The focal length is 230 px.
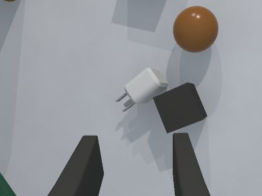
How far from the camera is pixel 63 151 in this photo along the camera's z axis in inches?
12.04

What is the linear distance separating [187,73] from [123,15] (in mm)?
102

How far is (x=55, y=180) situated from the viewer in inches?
12.29

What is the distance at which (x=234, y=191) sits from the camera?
0.22 meters

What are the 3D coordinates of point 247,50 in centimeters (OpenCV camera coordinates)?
(11.4, -4.6, 21.2)

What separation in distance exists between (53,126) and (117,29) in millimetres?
150

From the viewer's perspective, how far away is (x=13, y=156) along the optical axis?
0.34 metres

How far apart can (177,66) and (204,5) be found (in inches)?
2.70

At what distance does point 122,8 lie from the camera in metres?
0.27

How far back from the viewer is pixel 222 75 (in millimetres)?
223

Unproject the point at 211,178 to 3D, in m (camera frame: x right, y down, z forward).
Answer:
(0.083, 0.084, 0.230)

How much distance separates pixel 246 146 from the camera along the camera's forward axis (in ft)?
0.70

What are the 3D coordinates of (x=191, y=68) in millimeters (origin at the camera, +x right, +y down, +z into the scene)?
(64, -31, 236)

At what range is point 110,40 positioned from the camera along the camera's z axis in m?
0.28

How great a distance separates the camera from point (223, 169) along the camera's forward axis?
0.22m

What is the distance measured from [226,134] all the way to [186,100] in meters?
0.06
